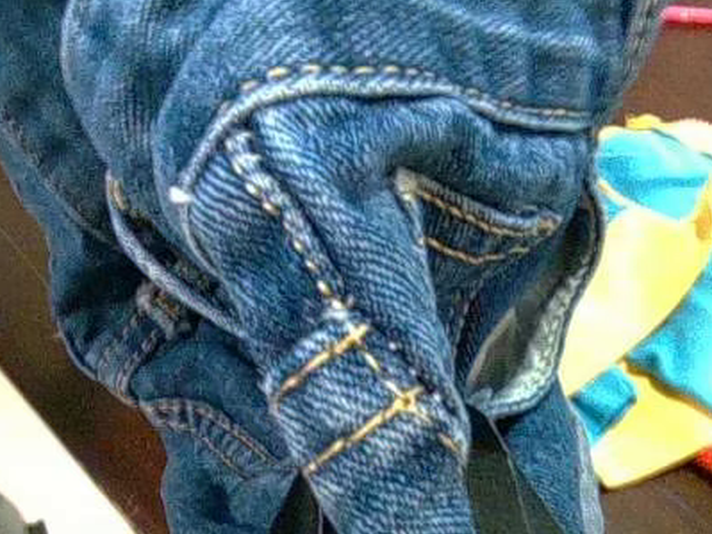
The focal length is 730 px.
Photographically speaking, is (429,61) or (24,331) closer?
(429,61)

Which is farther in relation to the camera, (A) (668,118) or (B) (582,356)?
(A) (668,118)

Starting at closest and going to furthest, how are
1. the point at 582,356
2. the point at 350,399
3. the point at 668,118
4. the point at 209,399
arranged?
the point at 350,399 < the point at 209,399 < the point at 582,356 < the point at 668,118

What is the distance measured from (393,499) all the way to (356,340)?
0.015 metres

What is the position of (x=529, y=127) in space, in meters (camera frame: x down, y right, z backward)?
(-0.017, 0.021, -0.091)

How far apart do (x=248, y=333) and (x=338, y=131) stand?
0.83 inches

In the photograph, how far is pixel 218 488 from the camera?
131mm

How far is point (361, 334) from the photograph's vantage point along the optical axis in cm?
6.5

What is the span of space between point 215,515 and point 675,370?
22.1cm

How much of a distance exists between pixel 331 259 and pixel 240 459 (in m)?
0.073

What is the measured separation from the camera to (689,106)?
0.433 m

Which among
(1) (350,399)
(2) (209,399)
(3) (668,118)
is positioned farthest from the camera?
(3) (668,118)

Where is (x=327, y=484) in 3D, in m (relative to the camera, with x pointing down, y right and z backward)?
(0.020, -0.003, -0.065)

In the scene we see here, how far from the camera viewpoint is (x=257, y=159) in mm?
67

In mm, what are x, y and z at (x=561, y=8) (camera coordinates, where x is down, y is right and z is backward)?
(-32, 25, -91)

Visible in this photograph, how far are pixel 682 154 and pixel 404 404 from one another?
0.367m

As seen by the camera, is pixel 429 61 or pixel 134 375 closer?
pixel 429 61

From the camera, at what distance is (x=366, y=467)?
64 mm

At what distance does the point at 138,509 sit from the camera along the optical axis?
26.6 cm

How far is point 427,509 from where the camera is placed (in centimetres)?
6.4

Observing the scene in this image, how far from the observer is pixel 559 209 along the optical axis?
102 mm

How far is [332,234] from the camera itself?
0.066 m

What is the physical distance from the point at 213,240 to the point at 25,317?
0.288 meters
